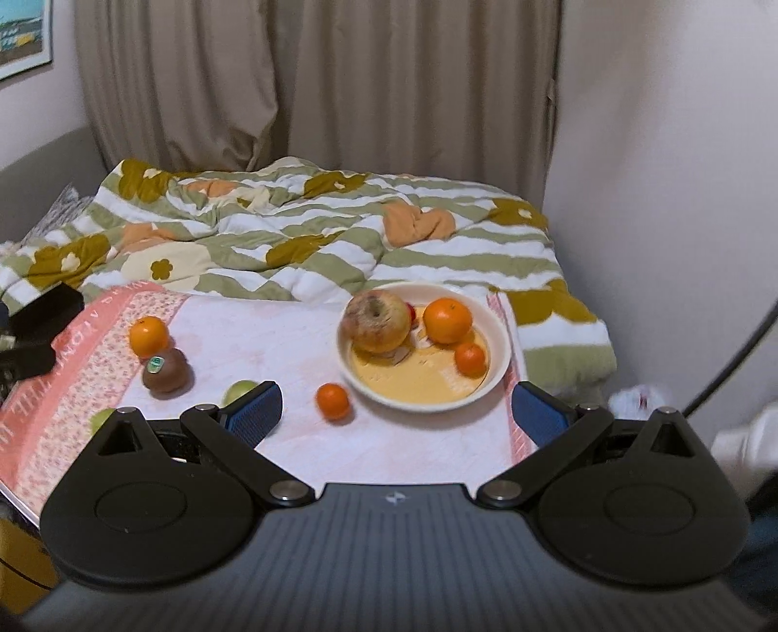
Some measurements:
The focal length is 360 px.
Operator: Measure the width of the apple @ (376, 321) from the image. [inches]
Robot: 3 inches
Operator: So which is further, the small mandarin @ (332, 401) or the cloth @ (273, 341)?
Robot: The cloth
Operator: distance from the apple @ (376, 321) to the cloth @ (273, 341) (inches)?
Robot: 6 inches
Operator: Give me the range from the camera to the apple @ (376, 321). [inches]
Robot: 15 inches
